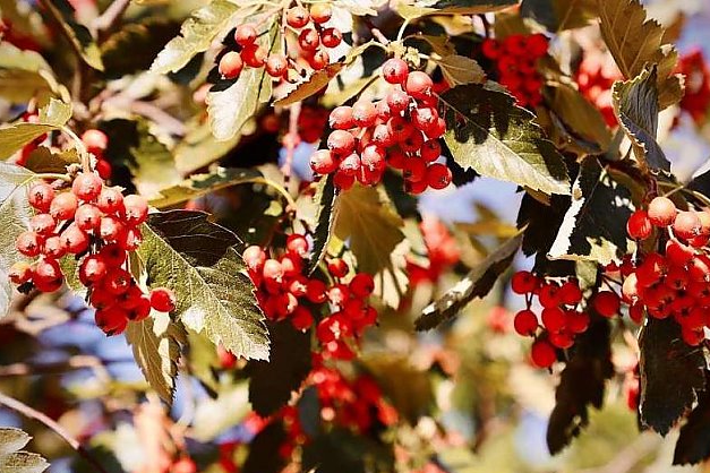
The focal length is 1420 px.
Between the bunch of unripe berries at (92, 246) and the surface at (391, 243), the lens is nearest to the bunch of unripe berries at (92, 246).
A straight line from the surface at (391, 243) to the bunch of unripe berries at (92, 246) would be 210 millimetres long.
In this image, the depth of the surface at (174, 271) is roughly 650 millimetres.
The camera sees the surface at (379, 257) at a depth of 789 millimetres.
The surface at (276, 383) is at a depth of 793 millimetres.
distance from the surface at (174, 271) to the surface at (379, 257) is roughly 169 millimetres
